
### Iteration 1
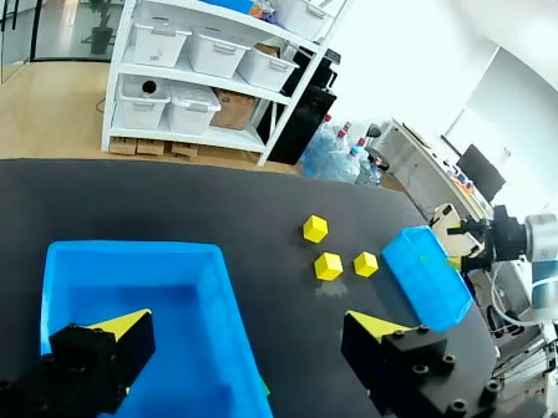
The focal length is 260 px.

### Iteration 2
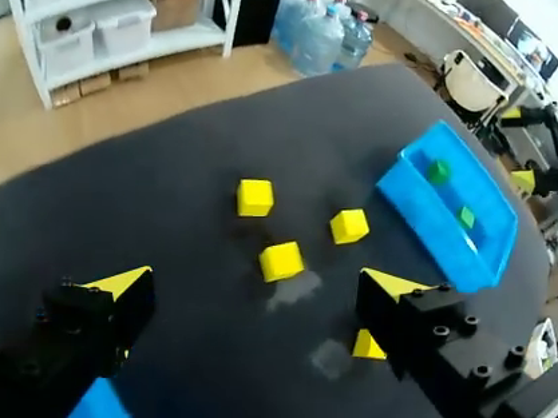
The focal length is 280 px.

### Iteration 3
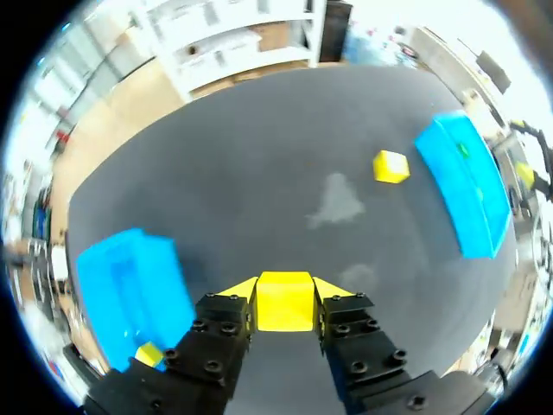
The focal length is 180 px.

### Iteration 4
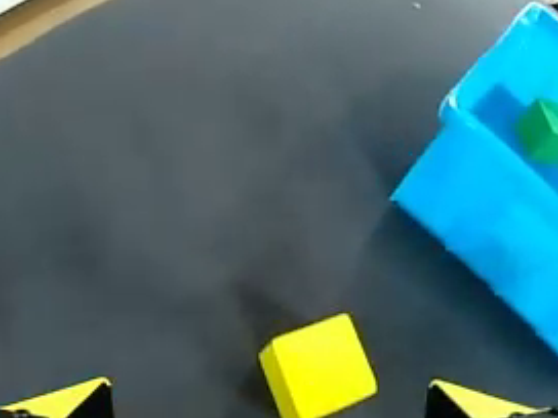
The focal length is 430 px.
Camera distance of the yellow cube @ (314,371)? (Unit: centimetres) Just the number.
13.8
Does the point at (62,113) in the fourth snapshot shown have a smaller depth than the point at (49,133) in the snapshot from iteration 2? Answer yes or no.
Yes
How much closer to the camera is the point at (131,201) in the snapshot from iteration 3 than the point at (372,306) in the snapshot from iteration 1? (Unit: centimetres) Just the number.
20.2
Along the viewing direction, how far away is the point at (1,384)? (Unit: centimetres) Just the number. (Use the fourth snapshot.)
13.6
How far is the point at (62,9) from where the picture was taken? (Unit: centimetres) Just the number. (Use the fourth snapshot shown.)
123.0
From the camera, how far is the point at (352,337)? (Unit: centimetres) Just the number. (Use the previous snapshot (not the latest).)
5.7
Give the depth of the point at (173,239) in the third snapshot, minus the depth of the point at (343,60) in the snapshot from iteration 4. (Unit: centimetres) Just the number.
-6.4
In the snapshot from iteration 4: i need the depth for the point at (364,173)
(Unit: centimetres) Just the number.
22.0
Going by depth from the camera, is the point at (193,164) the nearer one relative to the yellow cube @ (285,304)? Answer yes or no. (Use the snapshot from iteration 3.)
No
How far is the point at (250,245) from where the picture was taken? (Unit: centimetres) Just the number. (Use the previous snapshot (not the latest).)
19.8
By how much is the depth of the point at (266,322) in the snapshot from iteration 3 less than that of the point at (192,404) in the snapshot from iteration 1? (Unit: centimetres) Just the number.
9.5
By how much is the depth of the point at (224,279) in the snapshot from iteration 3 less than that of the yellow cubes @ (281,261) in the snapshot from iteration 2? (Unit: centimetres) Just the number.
7.9
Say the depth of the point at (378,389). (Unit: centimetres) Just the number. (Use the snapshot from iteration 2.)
26.0
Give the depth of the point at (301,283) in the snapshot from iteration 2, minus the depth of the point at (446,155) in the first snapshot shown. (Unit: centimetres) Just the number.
-264.9
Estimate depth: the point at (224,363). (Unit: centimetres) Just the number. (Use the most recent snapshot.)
16.2
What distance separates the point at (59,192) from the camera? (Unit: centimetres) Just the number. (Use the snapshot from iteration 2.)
25.2
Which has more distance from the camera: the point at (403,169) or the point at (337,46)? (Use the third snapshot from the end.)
point at (337,46)
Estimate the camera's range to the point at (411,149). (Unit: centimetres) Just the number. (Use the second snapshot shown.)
33.8
